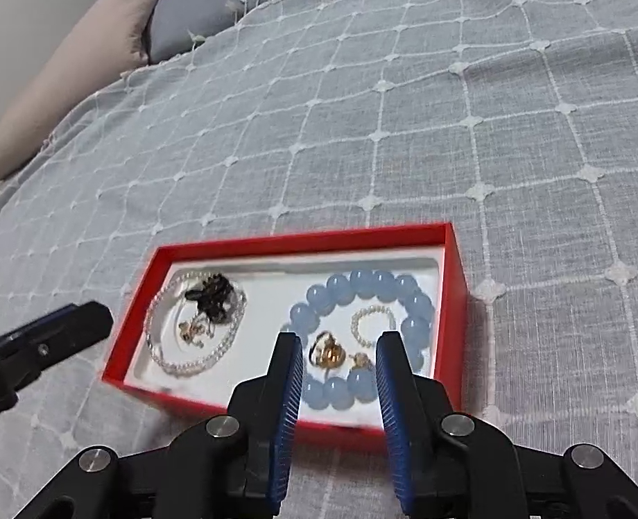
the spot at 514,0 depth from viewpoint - 0.35 m.
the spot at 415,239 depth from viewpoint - 0.19 m.
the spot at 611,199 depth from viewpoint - 0.20 m.
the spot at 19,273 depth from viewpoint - 0.49 m.
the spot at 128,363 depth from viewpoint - 0.22 m.
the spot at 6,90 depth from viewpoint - 1.28 m.
